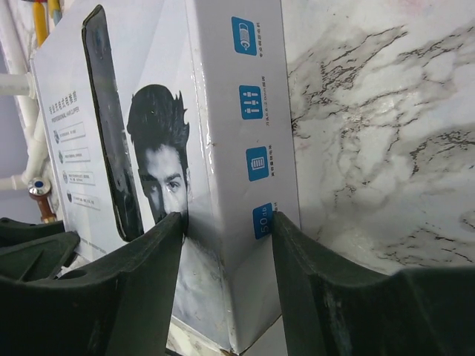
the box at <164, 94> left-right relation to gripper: Left
